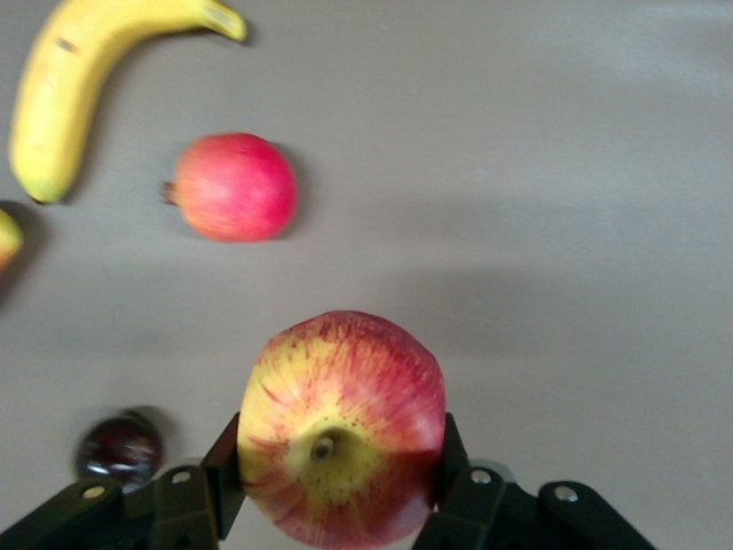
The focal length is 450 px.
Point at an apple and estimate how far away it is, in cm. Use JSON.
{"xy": [339, 435], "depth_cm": 12.5}
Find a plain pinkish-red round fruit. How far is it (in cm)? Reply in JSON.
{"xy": [235, 189], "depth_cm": 26.9}
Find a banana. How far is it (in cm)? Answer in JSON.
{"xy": [85, 37], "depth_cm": 28.3}
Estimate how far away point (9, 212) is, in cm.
32.8
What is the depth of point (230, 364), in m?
0.36
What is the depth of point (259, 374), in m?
0.13
